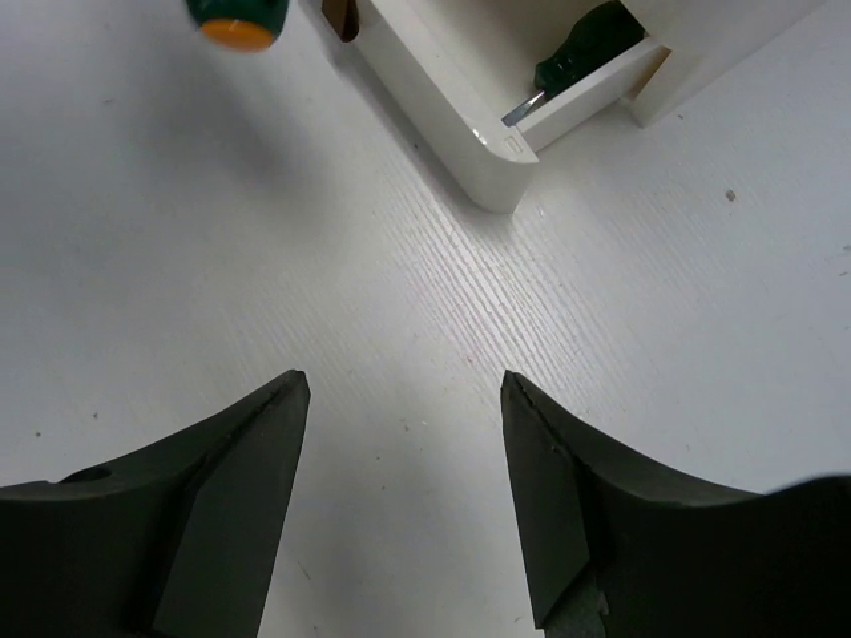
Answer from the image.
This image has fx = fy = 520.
**If the robot turned its wrist camera as little as possible so that the stubby green-handled screwdriver seen at 607,29 just slipped out of view, would it turn right or left?**
left

**Laying a cloth over one half of the frame, right or left, which half leaves the stubby green-handled screwdriver seen at 607,29 uncovered?**
left

